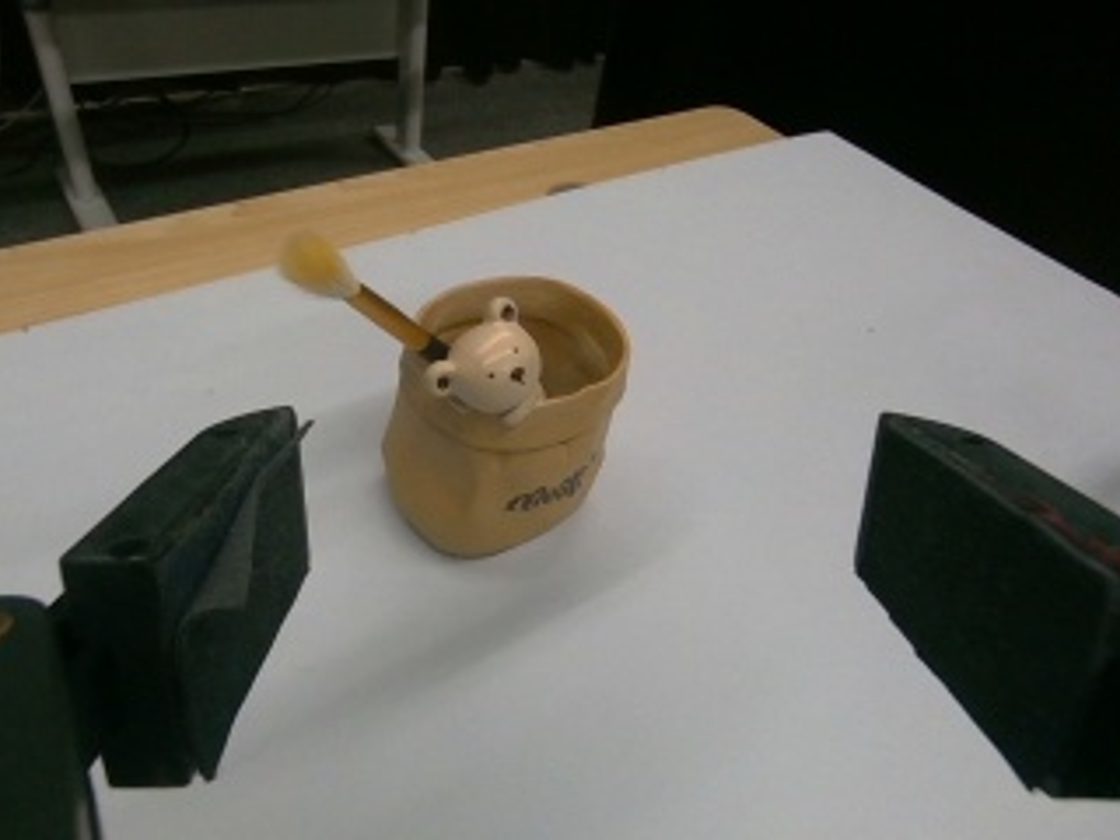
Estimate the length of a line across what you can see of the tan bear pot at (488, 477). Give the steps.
True size ≈ 7.3 cm
Edge pixels: (396, 395), (602, 438)
Size in the image = sqrt((602 - 396)^2 + (438 - 395)^2) = 210 px
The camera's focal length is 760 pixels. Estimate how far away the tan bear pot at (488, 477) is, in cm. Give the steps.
Depth = focal length * true size / size in the image = 760 * 7.3 / 210 = 26.4 cm
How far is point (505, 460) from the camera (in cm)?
25.0
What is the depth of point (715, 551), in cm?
30.6
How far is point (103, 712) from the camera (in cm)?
6.6
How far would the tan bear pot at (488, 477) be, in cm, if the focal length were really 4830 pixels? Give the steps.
Depth = focal length * true size / size in the image = 4830 * 7.3 / 210 = 167.9 cm
